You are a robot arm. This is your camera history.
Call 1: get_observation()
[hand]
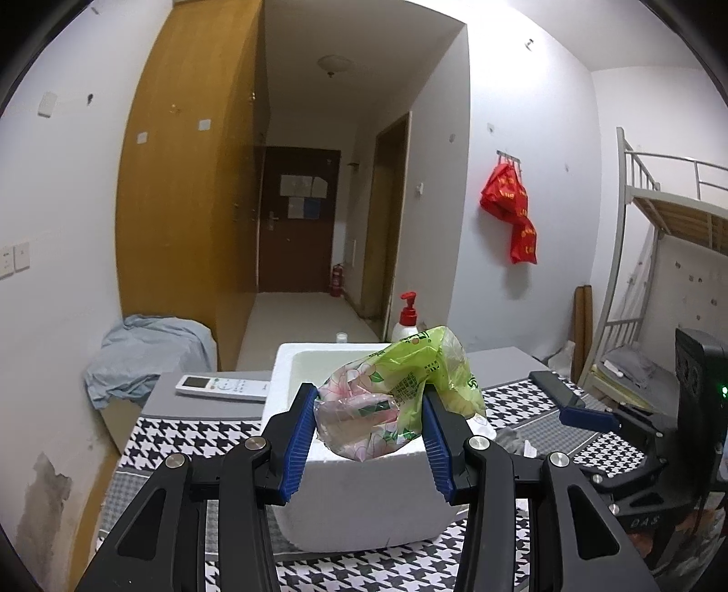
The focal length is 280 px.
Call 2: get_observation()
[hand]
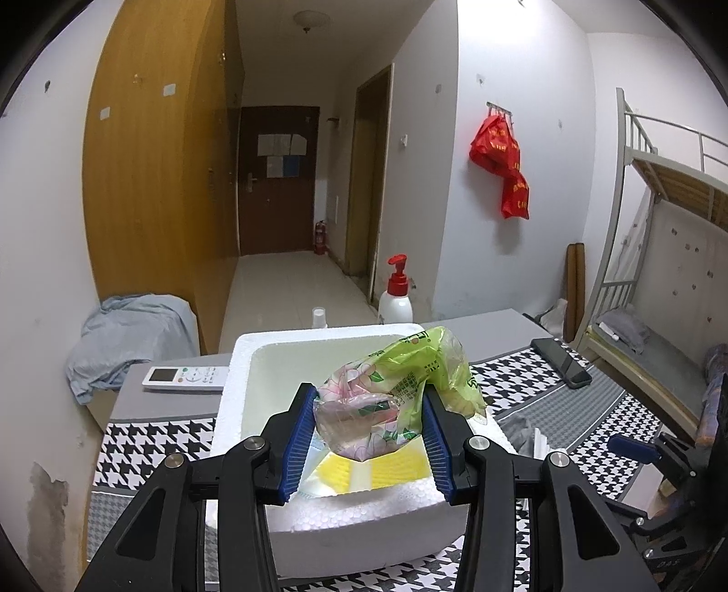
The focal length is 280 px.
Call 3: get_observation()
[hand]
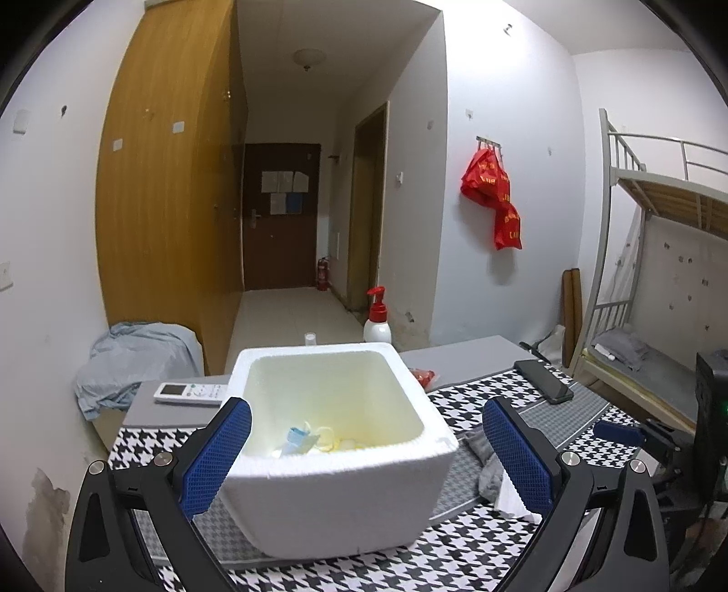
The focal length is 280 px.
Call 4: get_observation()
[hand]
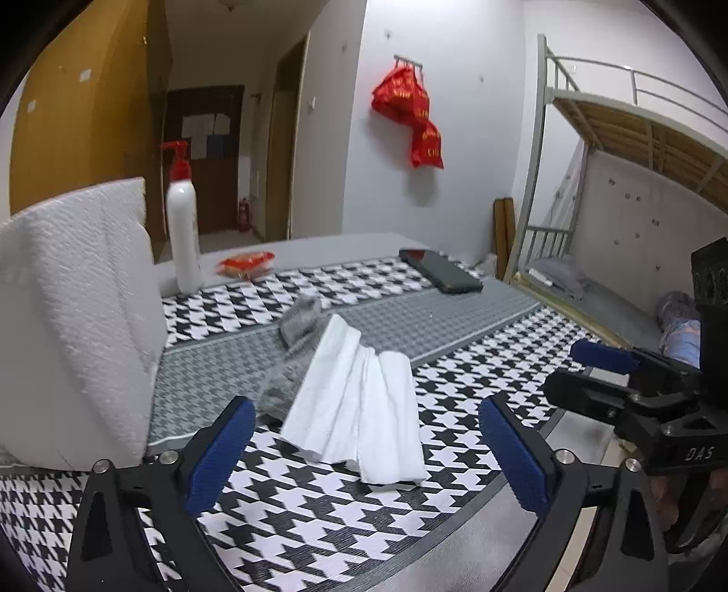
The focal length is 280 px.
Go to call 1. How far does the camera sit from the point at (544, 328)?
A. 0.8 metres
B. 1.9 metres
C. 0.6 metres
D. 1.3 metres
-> B
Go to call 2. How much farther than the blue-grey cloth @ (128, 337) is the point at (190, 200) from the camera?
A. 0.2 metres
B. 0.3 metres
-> B
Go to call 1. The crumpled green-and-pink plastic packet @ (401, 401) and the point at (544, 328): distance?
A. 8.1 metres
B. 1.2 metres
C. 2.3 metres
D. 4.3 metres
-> C
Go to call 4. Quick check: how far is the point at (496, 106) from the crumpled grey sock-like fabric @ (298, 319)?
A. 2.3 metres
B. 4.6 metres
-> A
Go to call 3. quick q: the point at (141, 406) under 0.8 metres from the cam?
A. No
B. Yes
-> B
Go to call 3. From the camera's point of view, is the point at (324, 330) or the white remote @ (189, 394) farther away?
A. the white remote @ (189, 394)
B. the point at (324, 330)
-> B
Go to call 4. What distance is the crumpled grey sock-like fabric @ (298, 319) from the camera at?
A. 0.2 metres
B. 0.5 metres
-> A
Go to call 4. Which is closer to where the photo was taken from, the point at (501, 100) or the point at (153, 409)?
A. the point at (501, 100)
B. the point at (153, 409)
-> B
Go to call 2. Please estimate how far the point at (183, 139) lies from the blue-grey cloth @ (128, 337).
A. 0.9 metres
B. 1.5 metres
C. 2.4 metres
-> A
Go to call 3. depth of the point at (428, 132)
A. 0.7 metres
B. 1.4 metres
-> B
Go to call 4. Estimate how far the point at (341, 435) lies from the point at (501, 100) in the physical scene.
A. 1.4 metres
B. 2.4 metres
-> B
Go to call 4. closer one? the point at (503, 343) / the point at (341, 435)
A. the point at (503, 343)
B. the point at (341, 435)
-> B
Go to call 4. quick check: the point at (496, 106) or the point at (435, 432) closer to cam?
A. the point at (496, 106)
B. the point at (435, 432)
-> B
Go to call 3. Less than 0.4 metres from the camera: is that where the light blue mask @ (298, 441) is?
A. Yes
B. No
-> A
